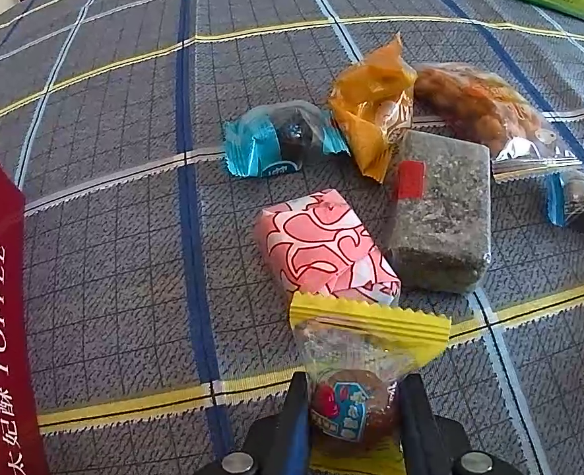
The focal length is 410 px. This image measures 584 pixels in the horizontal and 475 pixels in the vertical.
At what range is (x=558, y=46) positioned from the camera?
0.249 m

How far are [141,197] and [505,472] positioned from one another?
0.174m

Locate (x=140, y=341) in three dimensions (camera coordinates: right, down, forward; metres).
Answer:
(-0.058, 0.037, 0.143)

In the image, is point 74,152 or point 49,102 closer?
point 74,152

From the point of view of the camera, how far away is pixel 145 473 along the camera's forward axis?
0.386 feet

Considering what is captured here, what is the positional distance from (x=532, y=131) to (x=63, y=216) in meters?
0.227

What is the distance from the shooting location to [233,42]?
243mm

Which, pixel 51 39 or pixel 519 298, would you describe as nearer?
pixel 519 298

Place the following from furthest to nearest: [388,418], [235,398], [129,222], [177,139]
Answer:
1. [177,139]
2. [129,222]
3. [235,398]
4. [388,418]

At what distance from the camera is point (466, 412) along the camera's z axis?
122 mm

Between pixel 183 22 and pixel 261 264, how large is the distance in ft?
0.704

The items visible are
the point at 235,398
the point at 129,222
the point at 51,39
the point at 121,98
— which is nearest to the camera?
the point at 235,398

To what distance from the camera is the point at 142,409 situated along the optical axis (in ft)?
0.426

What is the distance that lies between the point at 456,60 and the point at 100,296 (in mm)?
240

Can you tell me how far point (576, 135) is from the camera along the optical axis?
19.2 cm

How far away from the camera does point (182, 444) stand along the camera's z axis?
0.123 m

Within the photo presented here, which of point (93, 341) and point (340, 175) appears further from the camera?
point (340, 175)

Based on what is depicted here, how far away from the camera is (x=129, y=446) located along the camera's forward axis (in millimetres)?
123

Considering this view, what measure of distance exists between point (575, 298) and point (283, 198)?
133 millimetres

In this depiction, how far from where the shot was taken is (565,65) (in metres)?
0.234

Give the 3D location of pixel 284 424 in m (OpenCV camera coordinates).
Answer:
(-0.003, 0.042, 0.085)

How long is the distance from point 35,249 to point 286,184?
12.6 centimetres

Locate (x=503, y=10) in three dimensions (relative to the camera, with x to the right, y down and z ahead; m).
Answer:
(0.171, -0.204, 0.277)
